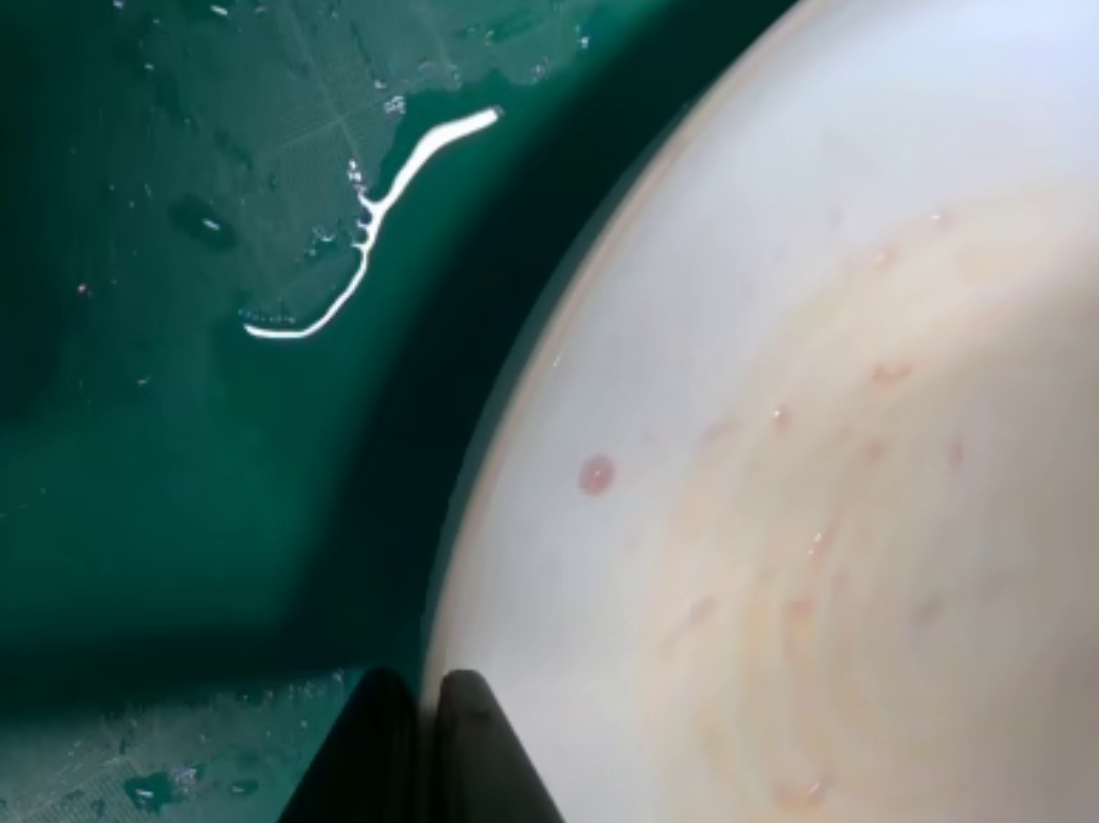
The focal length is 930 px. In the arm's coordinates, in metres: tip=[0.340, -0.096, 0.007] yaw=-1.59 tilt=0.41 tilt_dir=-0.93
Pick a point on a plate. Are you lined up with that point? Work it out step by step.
Plate: pixel (873, 444)
Where the gripper would land: (383, 665)
Gap right in the image ~ 0.064 m
Gap up in the image ~ 0.021 m
Image right, in the arm's axes = (cos(yaw), sin(yaw)) = (cos(-1.59), sin(-1.59)) = (-0.019, -1.000)
Image up, in the arm's axes = (-sin(yaw), cos(yaw)) = (1.000, -0.019)
Move = gap right * image right + gap up * image up = 0.064 * (-0.019, -1.000) + 0.021 * (1.000, -0.019) = (0.020, -0.064) m
Goal = tip + move = (0.340, -0.096) + (0.020, -0.064) = (0.360, -0.160) m
Length of the move = sqrt(0.020**2 + (-0.064)**2) = 0.067 m
Lined up (within 0.02 m)? 0.067 >= 0.02, so no
